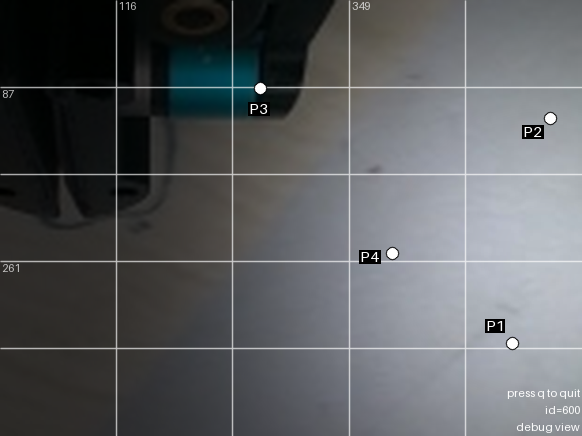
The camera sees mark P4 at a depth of 17 cm.
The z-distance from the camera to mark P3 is 8 cm.
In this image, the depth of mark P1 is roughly 19 cm.
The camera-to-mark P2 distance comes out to 16 cm.
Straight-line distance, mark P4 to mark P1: 4 cm.
